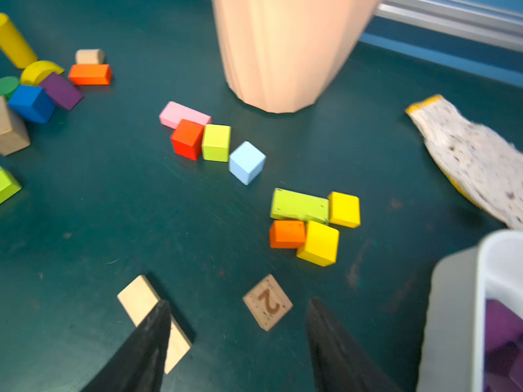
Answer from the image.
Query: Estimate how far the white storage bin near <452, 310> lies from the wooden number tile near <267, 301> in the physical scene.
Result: 153 mm.
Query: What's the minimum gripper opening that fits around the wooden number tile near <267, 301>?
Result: 33 mm.
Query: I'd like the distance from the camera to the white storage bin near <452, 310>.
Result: 186 mm.
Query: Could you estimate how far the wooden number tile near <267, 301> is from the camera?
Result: 194 mm.
